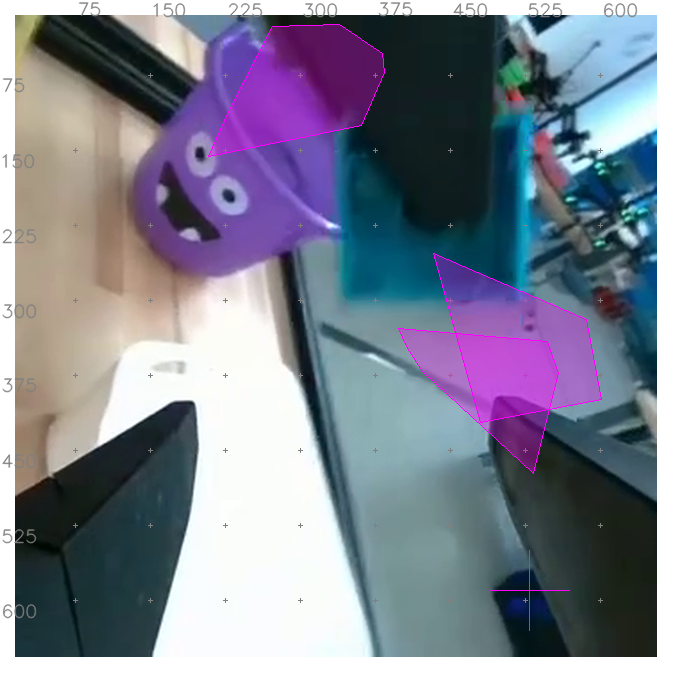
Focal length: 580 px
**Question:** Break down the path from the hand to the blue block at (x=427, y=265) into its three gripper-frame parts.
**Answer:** 1.1 cm right, then 3.1 cm up, then 0.5 cm forward

